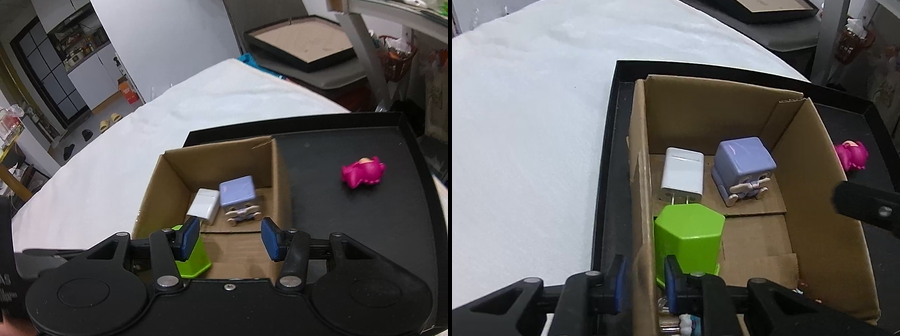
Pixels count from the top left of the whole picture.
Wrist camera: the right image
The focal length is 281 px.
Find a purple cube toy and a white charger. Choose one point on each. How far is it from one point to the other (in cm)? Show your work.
Purple cube toy: pixel (743, 169), depth ≈ 21.5 cm
White charger: pixel (682, 178), depth ≈ 23.4 cm
Difference across the image ≈ 4.8 cm
Depth difference = 23.4 − 21.5 = 1.9 cm
Total distance = √(difference across the image² + depth difference²) = √(4.8² + 1.9²) = 5.2 cm
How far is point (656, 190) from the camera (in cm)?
24.8
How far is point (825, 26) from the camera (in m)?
0.383
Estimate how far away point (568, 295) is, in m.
0.084
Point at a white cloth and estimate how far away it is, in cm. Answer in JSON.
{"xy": [479, 139], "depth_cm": 28.3}
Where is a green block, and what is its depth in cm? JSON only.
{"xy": [688, 235], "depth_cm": 17.0}
